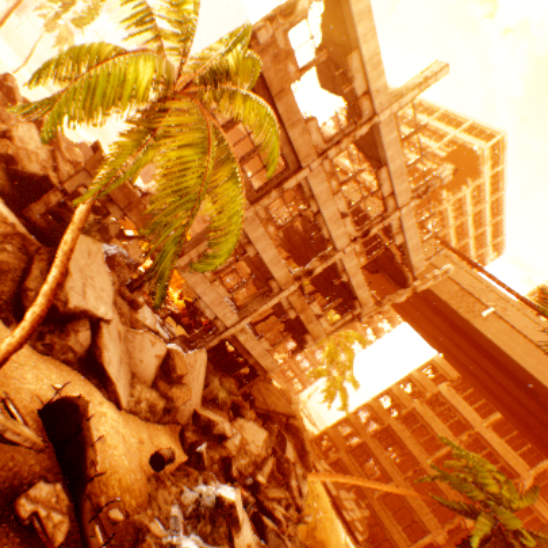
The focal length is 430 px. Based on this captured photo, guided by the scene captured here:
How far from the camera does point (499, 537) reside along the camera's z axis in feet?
68.2

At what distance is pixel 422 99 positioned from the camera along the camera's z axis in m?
69.4

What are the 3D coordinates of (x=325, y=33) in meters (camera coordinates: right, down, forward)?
(1.68, -8.51, 16.00)

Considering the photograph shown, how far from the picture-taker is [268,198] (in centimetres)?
1627

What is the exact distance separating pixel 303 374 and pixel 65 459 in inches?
2598

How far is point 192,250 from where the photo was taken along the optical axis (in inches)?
628

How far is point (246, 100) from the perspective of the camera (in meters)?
8.17

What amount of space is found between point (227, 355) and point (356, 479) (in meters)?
10.4

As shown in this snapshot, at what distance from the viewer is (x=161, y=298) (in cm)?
684

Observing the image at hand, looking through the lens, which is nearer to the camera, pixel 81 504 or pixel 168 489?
pixel 81 504

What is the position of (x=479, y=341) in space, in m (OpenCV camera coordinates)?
(13.64, 4.65, 31.52)

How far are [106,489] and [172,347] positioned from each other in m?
6.87

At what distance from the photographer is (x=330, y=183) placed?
57.5ft

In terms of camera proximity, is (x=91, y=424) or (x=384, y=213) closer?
(x=91, y=424)

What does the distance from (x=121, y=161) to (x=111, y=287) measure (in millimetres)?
6940

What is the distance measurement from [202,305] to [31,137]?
32.7 ft

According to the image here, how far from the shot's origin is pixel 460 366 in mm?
39272

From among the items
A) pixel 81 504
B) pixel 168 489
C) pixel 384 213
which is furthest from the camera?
pixel 384 213

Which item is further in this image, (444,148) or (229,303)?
(444,148)

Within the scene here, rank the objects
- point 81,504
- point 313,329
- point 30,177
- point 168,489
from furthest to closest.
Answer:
point 313,329
point 30,177
point 168,489
point 81,504

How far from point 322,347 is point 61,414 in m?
63.4

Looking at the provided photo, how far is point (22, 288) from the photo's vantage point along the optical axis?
10.7 metres

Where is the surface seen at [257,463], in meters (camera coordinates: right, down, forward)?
(-0.78, 7.93, 17.93)
